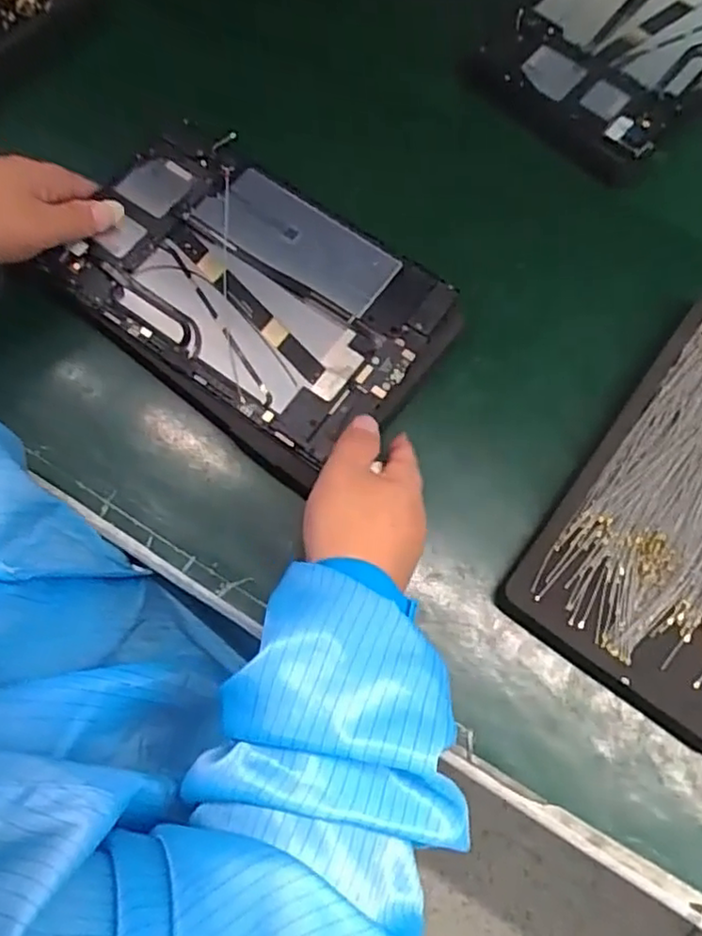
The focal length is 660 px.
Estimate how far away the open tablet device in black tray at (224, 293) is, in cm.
42.8
